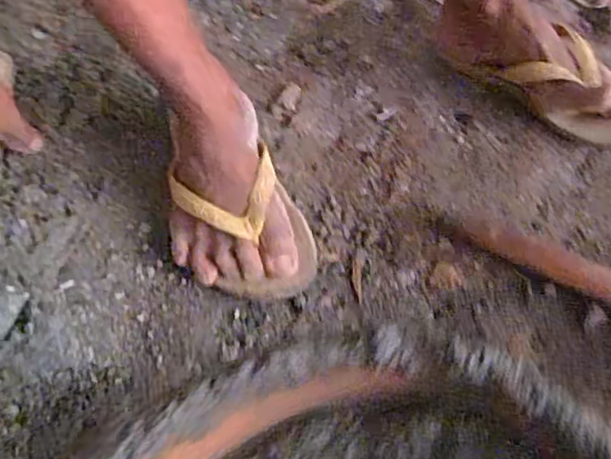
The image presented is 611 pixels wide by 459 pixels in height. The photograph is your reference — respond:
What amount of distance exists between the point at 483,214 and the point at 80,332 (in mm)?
344

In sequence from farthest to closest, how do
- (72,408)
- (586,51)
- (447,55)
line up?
(447,55)
(586,51)
(72,408)

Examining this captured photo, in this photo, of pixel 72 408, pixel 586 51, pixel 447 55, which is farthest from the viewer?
pixel 447 55

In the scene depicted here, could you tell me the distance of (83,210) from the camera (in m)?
0.540

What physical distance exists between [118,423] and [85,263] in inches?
5.40

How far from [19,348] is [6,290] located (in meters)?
0.046

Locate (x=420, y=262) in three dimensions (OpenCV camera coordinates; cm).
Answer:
(10.2, 2.8, 48.4)

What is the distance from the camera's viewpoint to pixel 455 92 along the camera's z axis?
562mm

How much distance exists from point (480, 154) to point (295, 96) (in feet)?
0.683

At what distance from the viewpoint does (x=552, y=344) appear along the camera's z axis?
41.3 cm

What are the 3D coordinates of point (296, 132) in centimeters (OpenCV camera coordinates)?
(-0.5, -9.9, 57.8)

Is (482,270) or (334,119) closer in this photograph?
(482,270)

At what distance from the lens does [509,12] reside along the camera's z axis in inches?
19.49

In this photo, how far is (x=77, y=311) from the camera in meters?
0.491

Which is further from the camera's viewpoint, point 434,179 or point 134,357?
point 434,179

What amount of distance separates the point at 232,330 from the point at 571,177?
32.8cm

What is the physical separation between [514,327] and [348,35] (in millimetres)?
409

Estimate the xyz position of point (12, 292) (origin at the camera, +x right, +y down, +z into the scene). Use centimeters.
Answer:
(-21.9, 4.6, 48.8)

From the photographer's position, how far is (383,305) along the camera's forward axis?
18.54 inches

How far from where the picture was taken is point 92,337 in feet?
1.574

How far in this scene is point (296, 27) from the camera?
693 mm

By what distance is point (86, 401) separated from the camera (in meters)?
0.458

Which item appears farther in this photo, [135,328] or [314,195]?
[314,195]
